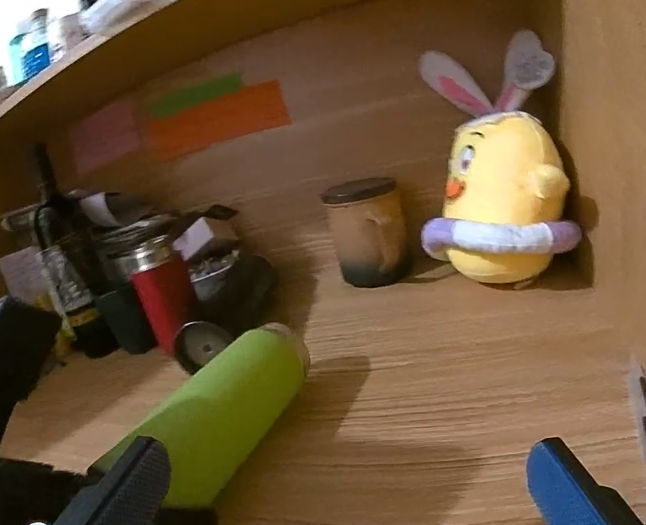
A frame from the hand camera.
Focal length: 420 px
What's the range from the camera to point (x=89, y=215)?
Roughly 50.7 cm
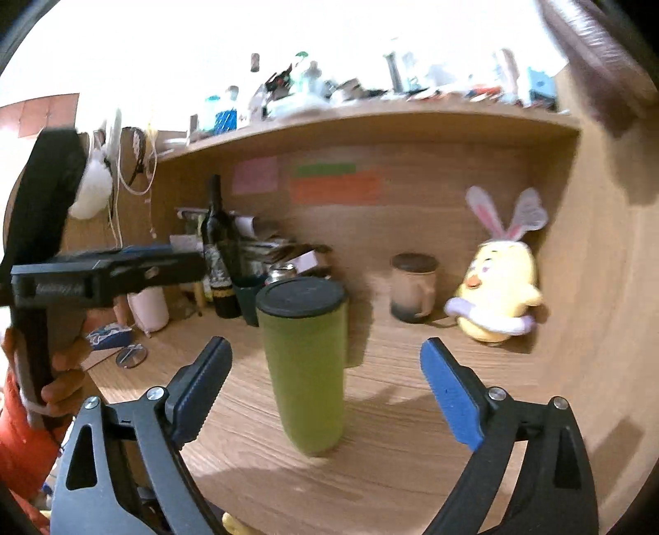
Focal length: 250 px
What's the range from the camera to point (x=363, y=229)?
Roughly 53.3 cm
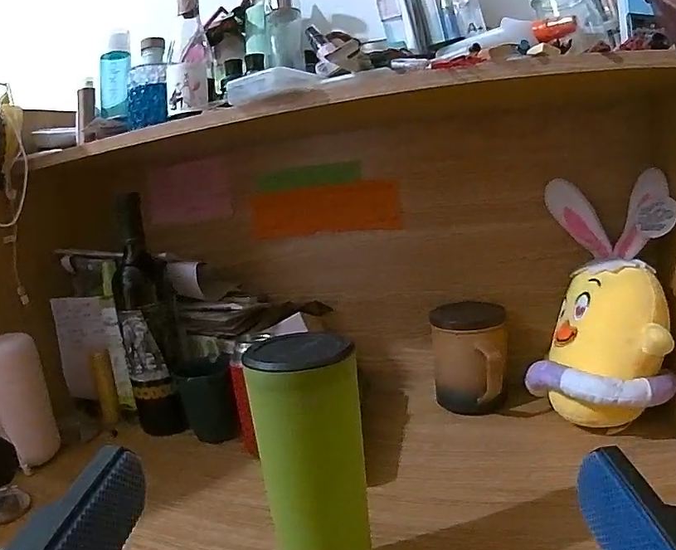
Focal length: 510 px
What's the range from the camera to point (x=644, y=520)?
Roughly 7.1 cm
